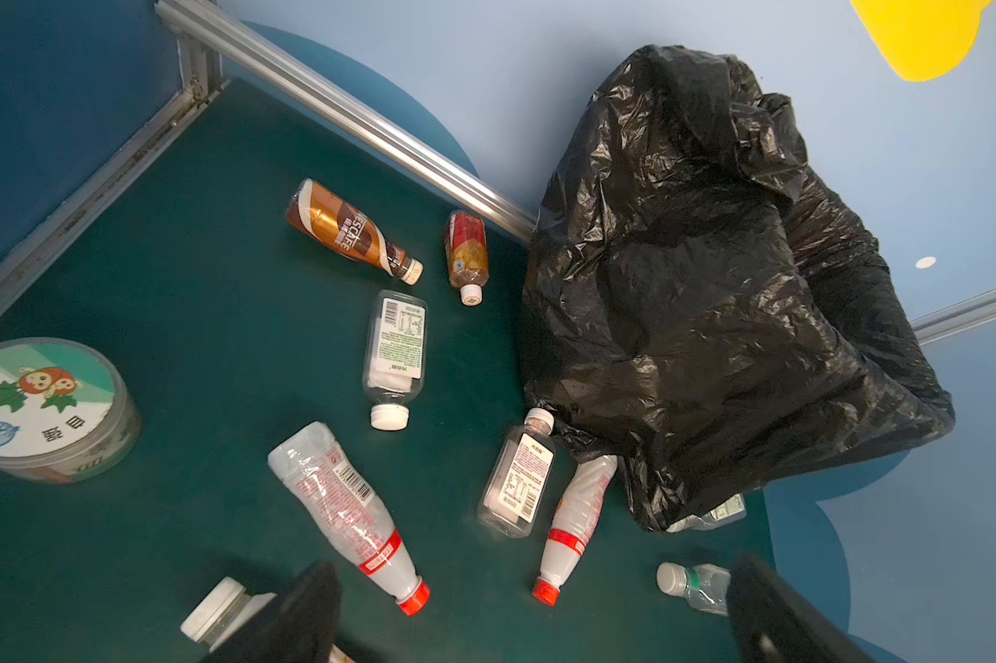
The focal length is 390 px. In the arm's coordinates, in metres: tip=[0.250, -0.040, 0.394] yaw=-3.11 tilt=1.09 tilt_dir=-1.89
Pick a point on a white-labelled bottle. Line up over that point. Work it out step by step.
White-labelled bottle: pixel (308, 462)
Spot straight below the gripper: (309, 579)
Offset right in the image ≈ -0.029 m
Offset up in the image ≈ 0.087 m
Image right, in the arm's axes = (cos(yaw), sin(yaw)) = (cos(-3.11), sin(-3.11)) = (-1.000, -0.032)
Image up, in the arm's axes = (-sin(yaw), cos(yaw)) = (0.032, -1.000)
Move = offset right × image right + offset up × image up = -0.029 × (-1.000, -0.032) + 0.087 × (0.032, -1.000) = (0.032, -0.086) m
New position = tip + move = (0.250, -0.040) + (0.032, -0.086) = (0.282, -0.126) m
Length of the move = √(0.032² + (-0.086)²) = 0.092 m
Lined up already (within 0.02 m)? 0.092 ≥ 0.02, so no
